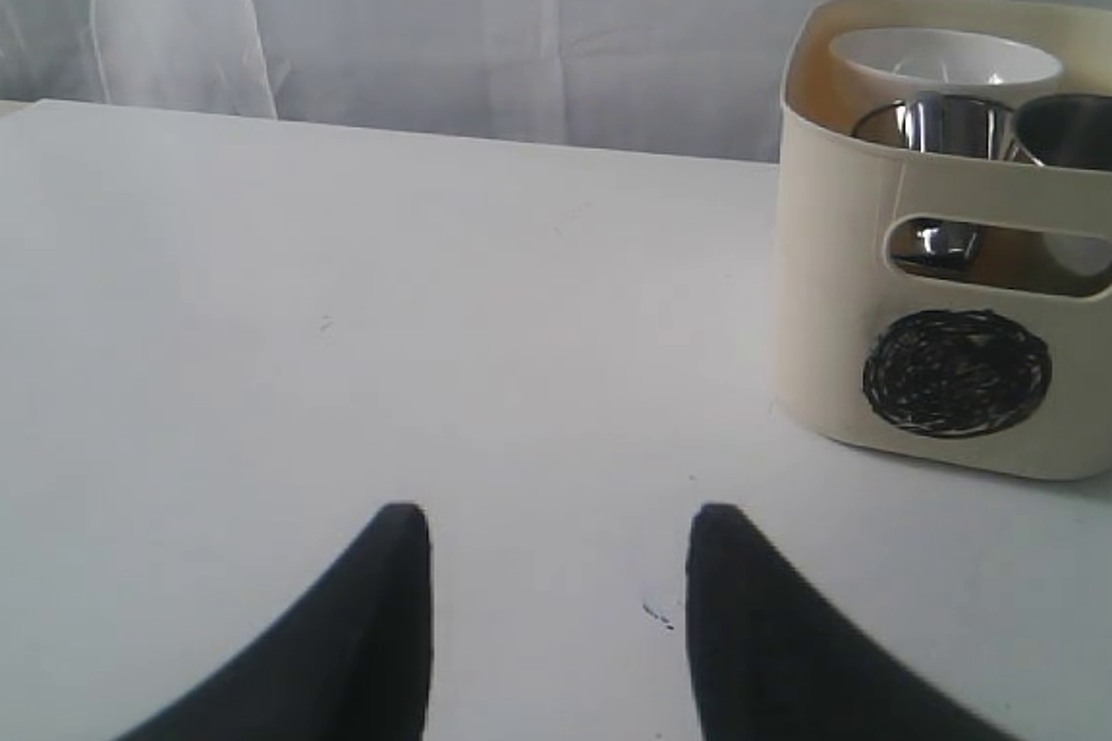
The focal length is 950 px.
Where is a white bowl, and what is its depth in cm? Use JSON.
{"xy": [890, 62], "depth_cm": 58.3}
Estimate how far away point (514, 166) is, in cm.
75.3
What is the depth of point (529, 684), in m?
0.333
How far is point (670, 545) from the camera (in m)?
0.396
